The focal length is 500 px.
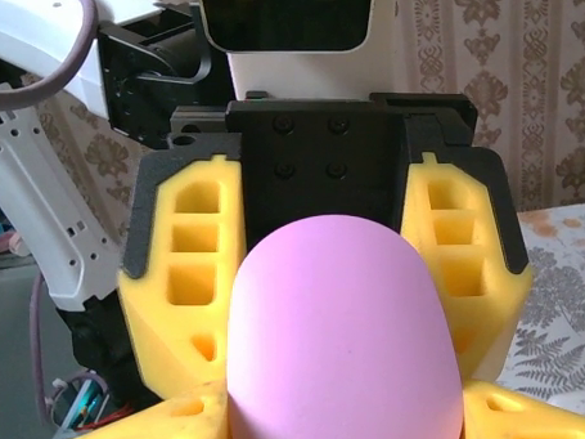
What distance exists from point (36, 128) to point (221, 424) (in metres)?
0.423

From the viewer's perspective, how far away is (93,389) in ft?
1.790

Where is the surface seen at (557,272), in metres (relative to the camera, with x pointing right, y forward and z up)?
(0.318, 0.575, -0.064)

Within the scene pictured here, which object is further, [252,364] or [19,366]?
[19,366]

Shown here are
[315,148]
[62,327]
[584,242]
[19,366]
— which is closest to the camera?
[315,148]

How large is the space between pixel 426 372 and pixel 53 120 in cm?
79.0

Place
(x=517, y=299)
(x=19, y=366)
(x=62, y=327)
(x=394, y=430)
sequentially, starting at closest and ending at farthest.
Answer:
(x=394, y=430), (x=517, y=299), (x=19, y=366), (x=62, y=327)

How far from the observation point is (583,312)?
513mm

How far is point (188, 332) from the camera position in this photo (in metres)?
0.103

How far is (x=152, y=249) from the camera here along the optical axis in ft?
0.374

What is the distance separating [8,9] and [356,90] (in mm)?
244

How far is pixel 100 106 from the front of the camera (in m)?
0.286

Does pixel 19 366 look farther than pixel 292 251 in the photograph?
Yes

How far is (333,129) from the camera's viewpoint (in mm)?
147

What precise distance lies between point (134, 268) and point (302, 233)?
0.131 feet

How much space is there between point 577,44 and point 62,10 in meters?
0.635

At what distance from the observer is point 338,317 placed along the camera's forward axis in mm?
85

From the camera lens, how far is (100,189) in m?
0.816

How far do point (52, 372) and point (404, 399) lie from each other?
0.658 metres

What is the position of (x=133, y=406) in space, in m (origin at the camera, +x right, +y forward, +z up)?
(-0.160, 0.524, -0.189)

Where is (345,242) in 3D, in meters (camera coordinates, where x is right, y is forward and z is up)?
(0.010, 0.093, -0.004)

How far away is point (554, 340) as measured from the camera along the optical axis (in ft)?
1.612

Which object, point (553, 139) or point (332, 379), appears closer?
point (332, 379)
